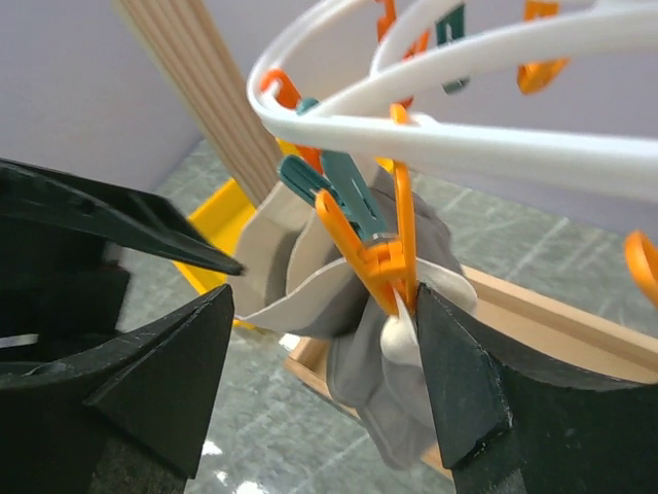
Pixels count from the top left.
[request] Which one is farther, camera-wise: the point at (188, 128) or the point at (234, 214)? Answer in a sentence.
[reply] I think the point at (188, 128).
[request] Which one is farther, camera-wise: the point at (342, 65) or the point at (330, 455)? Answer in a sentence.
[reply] I think the point at (342, 65).
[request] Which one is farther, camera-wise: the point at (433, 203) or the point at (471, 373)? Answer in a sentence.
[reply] I think the point at (433, 203).
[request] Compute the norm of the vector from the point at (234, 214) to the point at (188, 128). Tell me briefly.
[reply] About 12.1 inches apart.
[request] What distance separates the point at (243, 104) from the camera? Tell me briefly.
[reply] Close to 12.0 inches.
